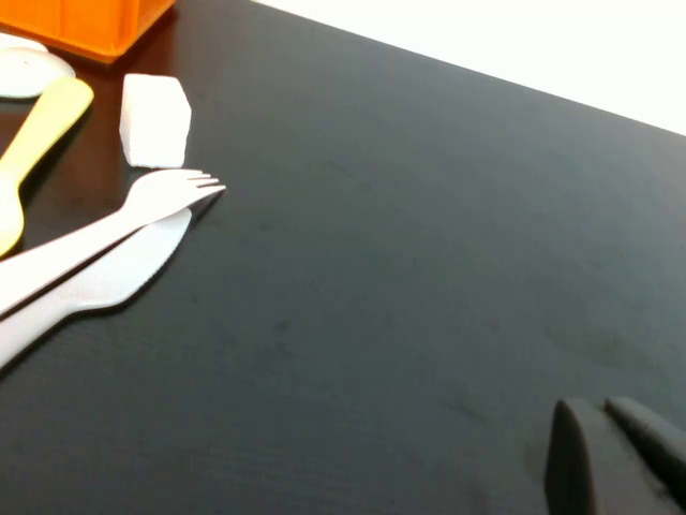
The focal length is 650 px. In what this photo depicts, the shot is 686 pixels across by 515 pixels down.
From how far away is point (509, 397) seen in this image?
0.286 meters

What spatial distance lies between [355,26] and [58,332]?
390mm

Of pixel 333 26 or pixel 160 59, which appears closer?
pixel 160 59

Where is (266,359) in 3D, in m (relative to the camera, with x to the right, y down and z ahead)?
(-0.030, 0.036, 0.263)

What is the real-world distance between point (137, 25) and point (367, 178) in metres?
0.172

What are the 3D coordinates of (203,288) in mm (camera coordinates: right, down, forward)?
(-60, 7, 281)

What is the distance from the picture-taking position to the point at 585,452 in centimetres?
9.8

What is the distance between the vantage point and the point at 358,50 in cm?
51.3

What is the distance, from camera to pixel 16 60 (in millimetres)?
343

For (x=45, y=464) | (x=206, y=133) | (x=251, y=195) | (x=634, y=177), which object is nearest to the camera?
(x=45, y=464)

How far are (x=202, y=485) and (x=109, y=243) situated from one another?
0.382 ft

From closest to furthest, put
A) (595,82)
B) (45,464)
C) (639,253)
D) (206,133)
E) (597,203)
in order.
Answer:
(45,464)
(206,133)
(639,253)
(597,203)
(595,82)

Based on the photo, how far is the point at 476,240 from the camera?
368mm

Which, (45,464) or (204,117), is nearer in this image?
(45,464)

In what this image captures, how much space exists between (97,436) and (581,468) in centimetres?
17.2

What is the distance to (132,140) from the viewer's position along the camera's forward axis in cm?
31.8

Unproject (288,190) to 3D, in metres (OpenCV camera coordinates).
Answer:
(-0.028, -0.044, 0.352)

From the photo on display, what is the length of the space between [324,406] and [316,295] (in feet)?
0.199

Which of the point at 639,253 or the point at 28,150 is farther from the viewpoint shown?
the point at 639,253

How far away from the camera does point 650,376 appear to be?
0.323m

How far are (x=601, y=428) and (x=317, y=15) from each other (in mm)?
491

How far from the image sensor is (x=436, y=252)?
349 millimetres

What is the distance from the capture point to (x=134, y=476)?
21.2 centimetres
